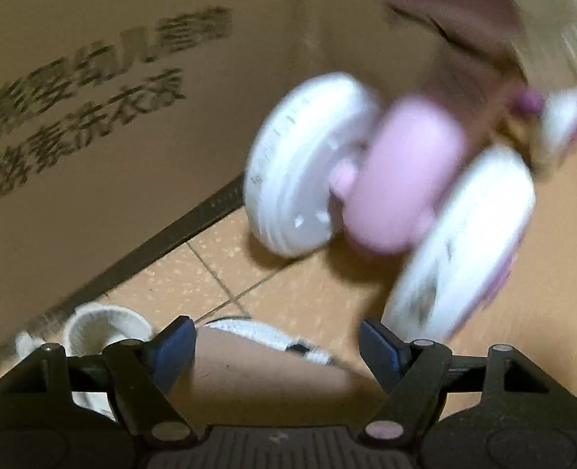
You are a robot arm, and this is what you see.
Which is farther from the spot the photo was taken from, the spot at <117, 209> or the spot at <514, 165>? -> the spot at <117, 209>
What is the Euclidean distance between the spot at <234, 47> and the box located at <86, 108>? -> roughly 0.106 metres
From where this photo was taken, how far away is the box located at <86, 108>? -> roughly 0.171 metres
